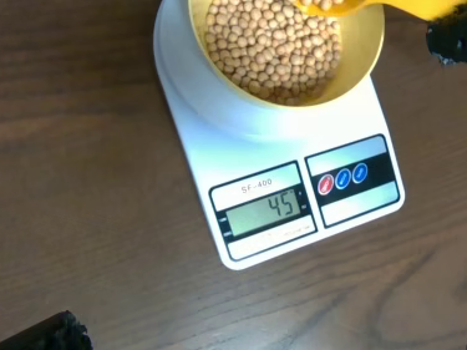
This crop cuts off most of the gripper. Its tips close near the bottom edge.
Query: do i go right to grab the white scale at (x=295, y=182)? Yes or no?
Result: yes
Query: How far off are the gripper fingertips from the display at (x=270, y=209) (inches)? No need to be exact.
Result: I estimate 8 inches.
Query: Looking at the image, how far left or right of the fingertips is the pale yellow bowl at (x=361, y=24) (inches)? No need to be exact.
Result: About 2 inches right.
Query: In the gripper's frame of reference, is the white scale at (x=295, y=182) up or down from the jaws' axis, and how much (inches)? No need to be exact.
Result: Move 2 inches down.
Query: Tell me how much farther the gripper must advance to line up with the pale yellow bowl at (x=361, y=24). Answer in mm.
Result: Estimated 218 millimetres.
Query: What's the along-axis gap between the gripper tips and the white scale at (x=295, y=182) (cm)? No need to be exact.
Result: Roughly 20 centimetres ahead of the tips.
